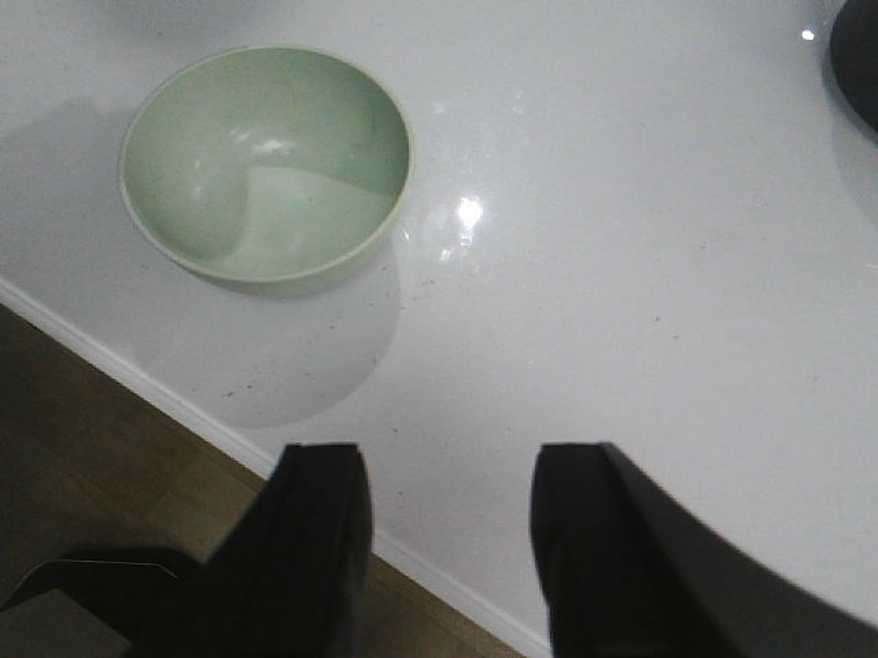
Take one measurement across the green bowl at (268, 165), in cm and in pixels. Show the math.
Real size ≈ 12.7 cm
Edge pixels: (128, 132), (401, 195)
Size in pixels = √((401 - 128)² + (195 - 132)²) = 280 px
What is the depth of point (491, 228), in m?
0.367
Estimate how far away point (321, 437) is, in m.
0.316
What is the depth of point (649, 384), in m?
0.334
